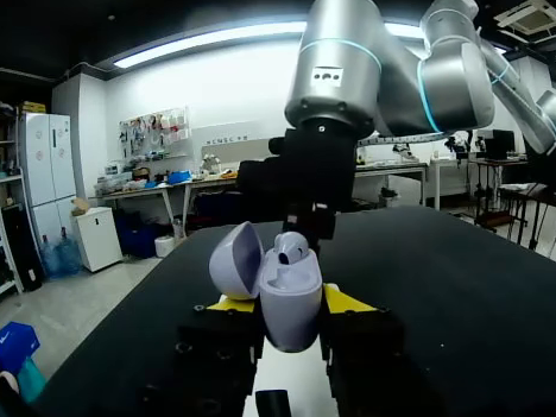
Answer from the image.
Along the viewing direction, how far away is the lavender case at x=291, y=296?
3.5 inches

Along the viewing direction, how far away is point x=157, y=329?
10.4 inches

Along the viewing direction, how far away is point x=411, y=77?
8.6 inches

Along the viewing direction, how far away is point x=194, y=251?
21.1 inches

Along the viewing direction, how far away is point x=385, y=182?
117.4 inches

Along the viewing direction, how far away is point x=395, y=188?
116.3 inches

